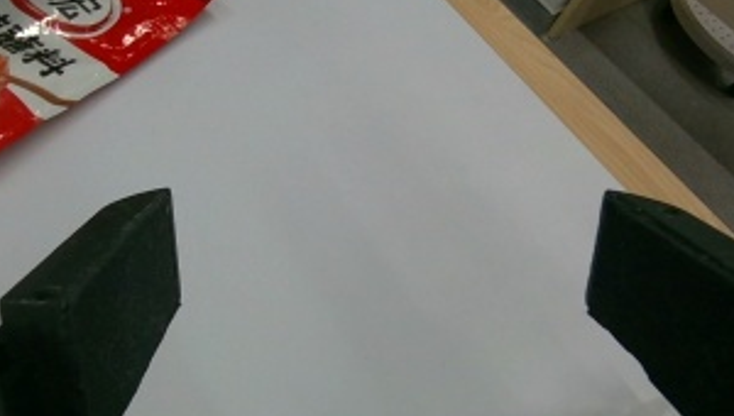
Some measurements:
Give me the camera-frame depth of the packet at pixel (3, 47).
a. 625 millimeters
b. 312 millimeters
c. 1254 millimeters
b
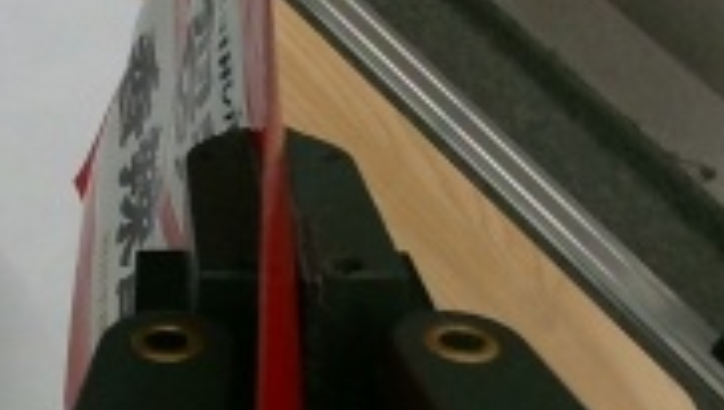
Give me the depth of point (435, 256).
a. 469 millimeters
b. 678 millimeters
a
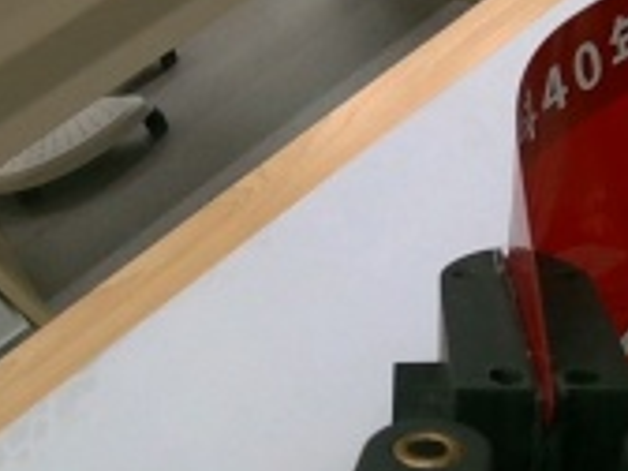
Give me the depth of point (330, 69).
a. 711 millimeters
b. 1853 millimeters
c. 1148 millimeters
b
